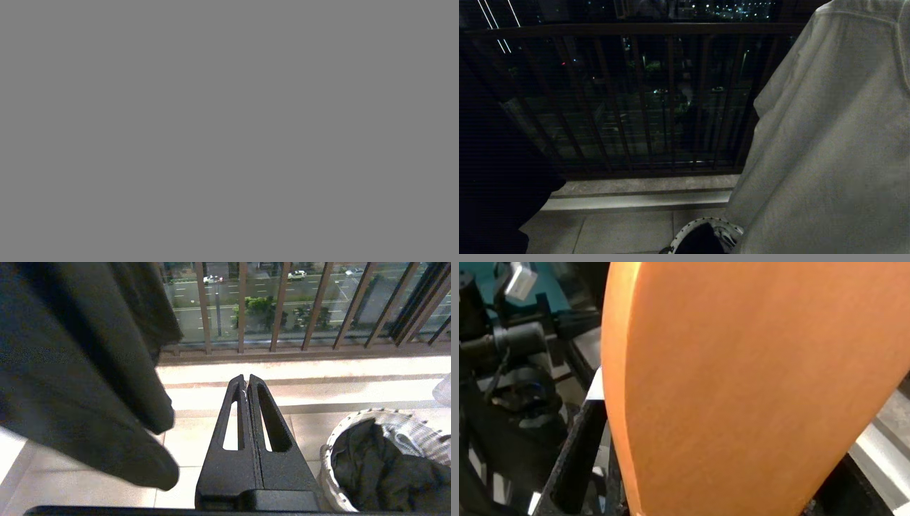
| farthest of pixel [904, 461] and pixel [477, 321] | pixel [904, 461] |
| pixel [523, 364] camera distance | 0.631 meters |
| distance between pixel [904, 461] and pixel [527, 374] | 0.855 meters |
